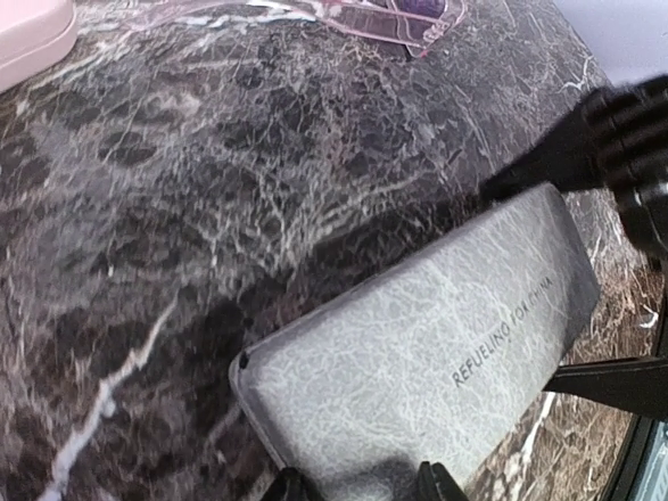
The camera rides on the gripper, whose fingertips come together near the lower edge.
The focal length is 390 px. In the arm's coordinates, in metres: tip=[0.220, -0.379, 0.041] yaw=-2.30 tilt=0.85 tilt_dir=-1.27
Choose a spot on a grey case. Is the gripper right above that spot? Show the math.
Grey case: at (433, 342)
Spot straight below the gripper: (363, 481)
Offset right in the picture ≈ 0.018 m
Offset up in the picture ≈ 0.038 m
Picture right, in the arm's axes = (cos(yaw), sin(yaw)) = (cos(-2.30), sin(-2.30)) = (-0.666, -0.746)
Picture up, in the arm's axes = (-sin(yaw), cos(yaw)) = (0.746, -0.666)
Move = offset right × picture right + offset up × picture up = 0.018 × (-0.666, -0.746) + 0.038 × (0.746, -0.666) = (0.016, -0.039) m
Target = tip + move = (0.220, -0.379) + (0.016, -0.039) = (0.236, -0.418) m
Length of the move = √(0.016² + (-0.039)²) = 0.042 m
Lined up (within 0.02 m)? 0.042 ≥ 0.02, so no
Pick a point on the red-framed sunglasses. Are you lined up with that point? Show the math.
Red-framed sunglasses: at (382, 17)
Spot straight below the gripper: (363, 481)
Offset right in the picture ≈ 0.033 m
Offset up in the picture ≈ 0.220 m
Picture right, in the arm's axes = (cos(yaw), sin(yaw)) = (cos(-2.30), sin(-2.30)) = (-0.666, -0.746)
Picture up, in the arm's axes = (-sin(yaw), cos(yaw)) = (0.746, -0.666)
Move = offset right × picture right + offset up × picture up = 0.033 × (-0.666, -0.746) + 0.220 × (0.746, -0.666) = (0.142, -0.171) m
Target = tip + move = (0.220, -0.379) + (0.142, -0.171) = (0.362, -0.550) m
Length of the move = √(0.142² + (-0.171)²) = 0.222 m
Lined up (within 0.02 m)? 0.222 ≥ 0.02, so no
